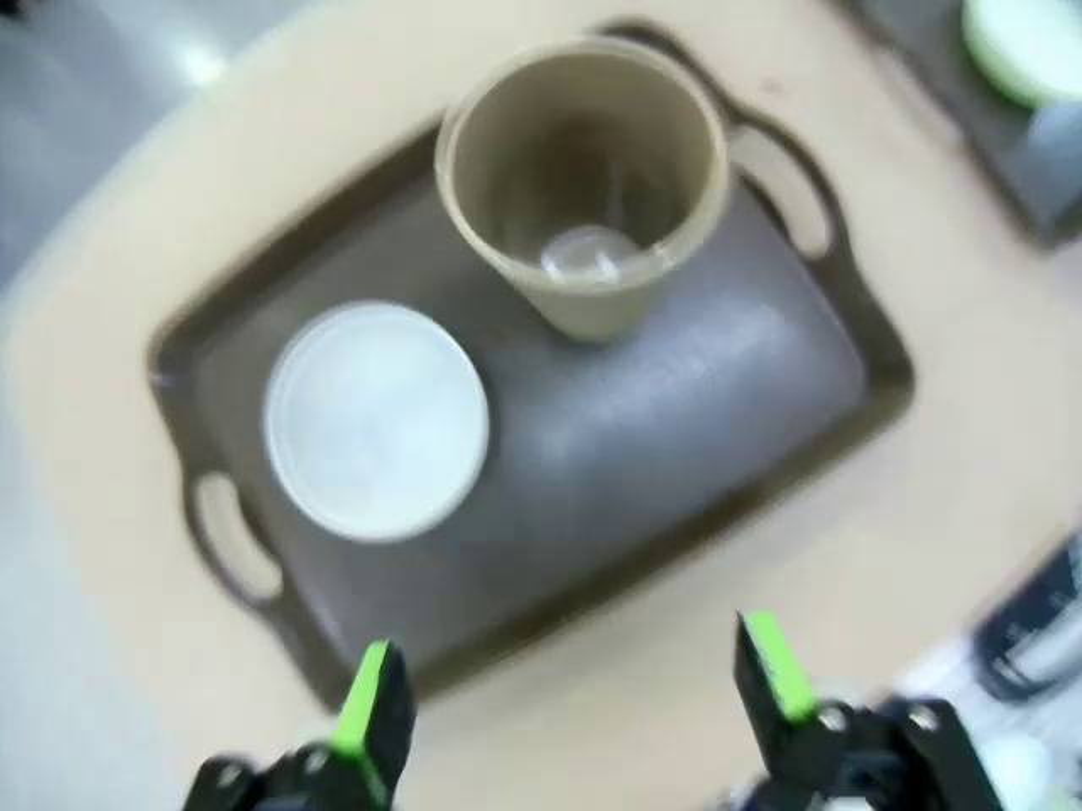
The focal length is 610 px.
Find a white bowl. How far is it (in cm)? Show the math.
Position in the image: (374, 419)
Endpoints: (291, 339), (457, 505)
Span in the image = √((457 − 291)² + (505 − 339)²) = 235 px
Actual span ≈ 12.6 cm
Distance = focal length × actual span ÷ span in the image = 610 × 12.6 ÷ 235 = 32.7 cm
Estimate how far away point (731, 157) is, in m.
0.336
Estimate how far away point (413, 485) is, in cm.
31.4
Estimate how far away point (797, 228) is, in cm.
33.3
